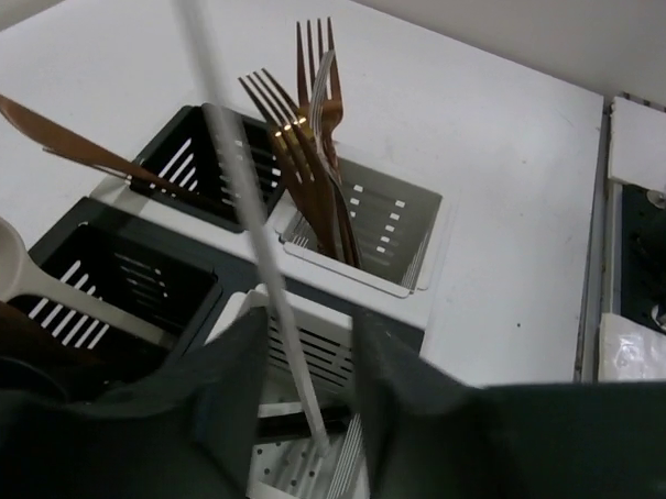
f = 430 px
How far in front of the end effector tip, along its axis, is the white spoon located at (3,272)?
28 millimeters
how far left-right is the white spoon located at (3,272) relative to the hand
left: 125 millimeters
